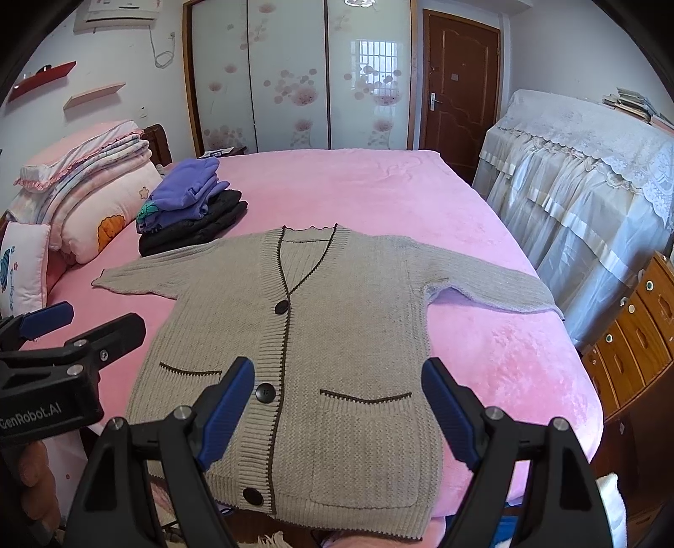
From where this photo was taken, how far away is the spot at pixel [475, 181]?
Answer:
The image puts the spot at pixel [475, 181] at a depth of 176.2 cm.
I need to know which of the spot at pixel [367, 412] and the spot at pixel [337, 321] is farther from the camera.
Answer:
Given the spot at pixel [367, 412] and the spot at pixel [337, 321], the farther one from the lens is the spot at pixel [337, 321].
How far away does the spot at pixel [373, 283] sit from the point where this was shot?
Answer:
In this image, the depth of the spot at pixel [373, 283] is roughly 51.7 cm.
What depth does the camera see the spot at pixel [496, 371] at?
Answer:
The estimated depth of the spot at pixel [496, 371] from the camera is 35.6 cm.
